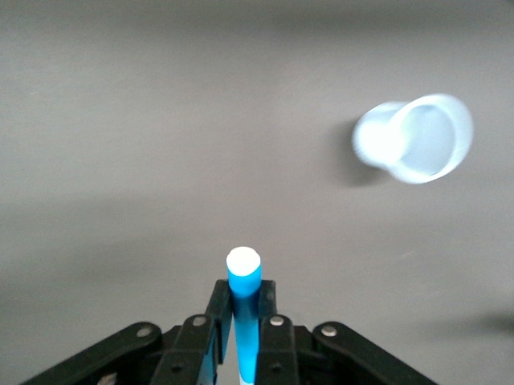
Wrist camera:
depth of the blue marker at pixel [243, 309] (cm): 15.3
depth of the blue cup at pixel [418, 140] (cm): 39.5
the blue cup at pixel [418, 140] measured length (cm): 17.4
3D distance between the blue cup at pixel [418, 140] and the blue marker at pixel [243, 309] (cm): 34.4
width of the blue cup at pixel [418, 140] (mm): 89
